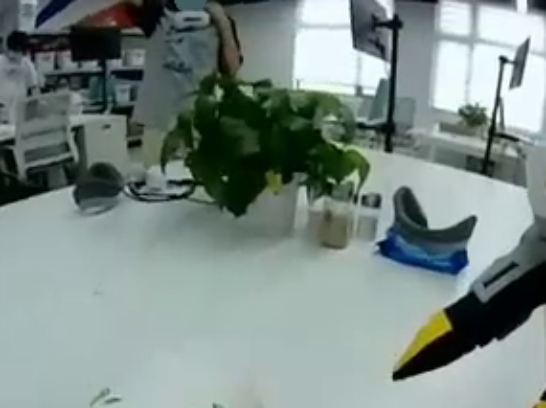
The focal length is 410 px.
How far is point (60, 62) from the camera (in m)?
4.238
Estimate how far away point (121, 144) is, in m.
3.038
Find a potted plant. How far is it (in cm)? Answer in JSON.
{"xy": [250, 138], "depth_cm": 68.1}
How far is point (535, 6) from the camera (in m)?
3.589
